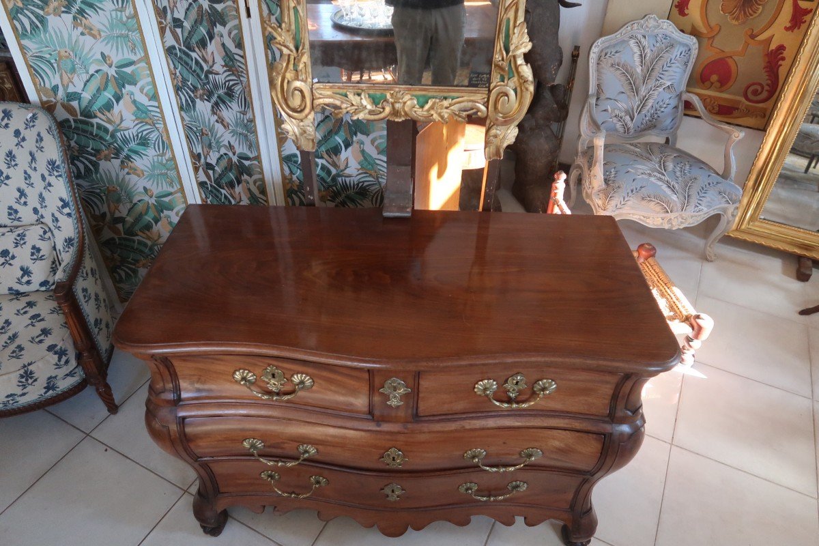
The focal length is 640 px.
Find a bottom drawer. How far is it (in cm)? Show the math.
Position in the image: (396, 485)
Endpoints: (216, 476), (576, 489)
Apparent span = sqrt((576 - 216)^2 + (489 - 476)^2) = 360 px
True span: about 89.3 cm
Depth = focal length * true span / apparent span = 640 * 89.3 / 360 = 158.8 cm
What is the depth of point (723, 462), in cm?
197.2
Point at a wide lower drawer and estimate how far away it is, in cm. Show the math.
Position in the image: (397, 443)
Endpoints: (188, 437), (600, 450)
Apparent span = sqrt((600 - 188)^2 + (450 - 437)^2) = 412 px
True span: about 94.9 cm
Depth = focal length * true span / apparent span = 640 * 94.9 / 412 = 147.4 cm
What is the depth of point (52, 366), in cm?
182.0
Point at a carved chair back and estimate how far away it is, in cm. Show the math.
Position in the image: (640, 79)
Endpoints: (614, 134), (667, 20)
Apparent span = sqrt((667 - 614)^2 + (134 - 20)^2) = 126 px
True span: about 52.0 cm
Depth = focal length * true span / apparent span = 640 * 52.0 / 126 = 264.1 cm
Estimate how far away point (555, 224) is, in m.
1.646
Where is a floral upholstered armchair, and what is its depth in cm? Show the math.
Position in the image: (639, 114)
Endpoints: (622, 29), (710, 259)
Apparent span = sqrt((710 - 622)^2 + (259 - 29)^2) = 246 px
True span: about 101.2 cm
Depth = focal length * true span / apparent span = 640 * 101.2 / 246 = 263.3 cm
